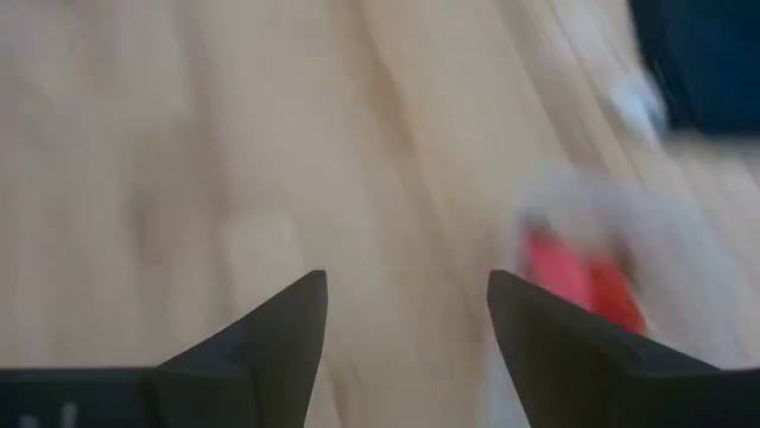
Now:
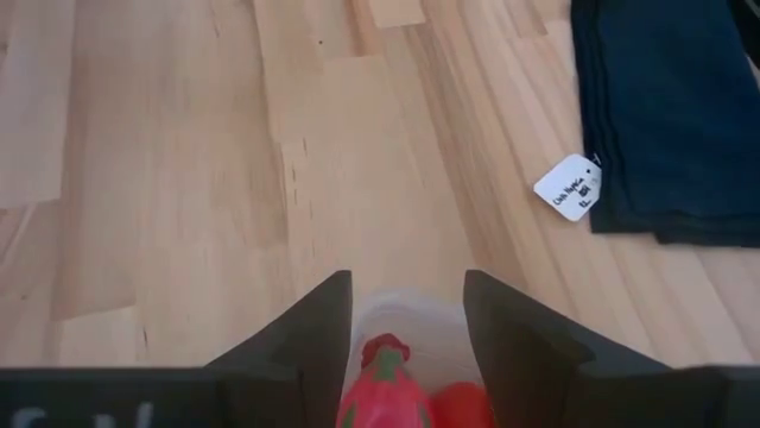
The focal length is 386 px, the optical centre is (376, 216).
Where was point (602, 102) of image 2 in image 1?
[655, 32]
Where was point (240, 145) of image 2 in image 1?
[354, 71]
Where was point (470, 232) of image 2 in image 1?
[564, 141]
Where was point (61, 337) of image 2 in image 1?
[230, 241]
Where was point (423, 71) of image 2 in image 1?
[501, 6]
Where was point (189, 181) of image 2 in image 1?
[314, 103]
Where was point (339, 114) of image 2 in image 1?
[436, 43]
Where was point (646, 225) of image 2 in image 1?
[702, 129]
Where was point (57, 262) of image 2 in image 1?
[208, 177]
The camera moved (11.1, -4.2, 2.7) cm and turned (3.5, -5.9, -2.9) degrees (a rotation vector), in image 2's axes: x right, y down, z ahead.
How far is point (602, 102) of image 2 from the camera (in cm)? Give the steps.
Match in image 1: (655, 32)
Lens distortion: small
With the camera's turn undone = (655, 32) rotated by (-3.5, 5.9, 2.9) degrees = (721, 62)
Shift in x = 721 − 602 = 119 px
Pixels from centre = 721 − 376 = 345 px
Depth = (focal length × move right − pixels from centre × move ahead) ÷ shift = (386 × 11.1 − 345 × 2.7) ÷ 119 = (4284.6 − 931.5) ÷ 119 = 3353.1 ÷ 119 = 28.2 cm
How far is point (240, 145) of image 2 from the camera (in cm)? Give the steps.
Match in image 1: (354, 71)
Lens distortion: small
With the camera's turn undone = (354, 71) rotated by (-3.5, 5.9, 2.9) degrees = (400, 97)
Shift in x = 400 − 240 = 160 px
Pixels from centre = 400 − 376 = 24 px
Depth = (focal length × move right − pixels from centre × move ahead) ÷ shift = (386 × 11.1 − 24 × 2.7) ÷ 160 = (4284.6 − 64.8) ÷ 160 = 4219.8 ÷ 160 = 26.4 cm
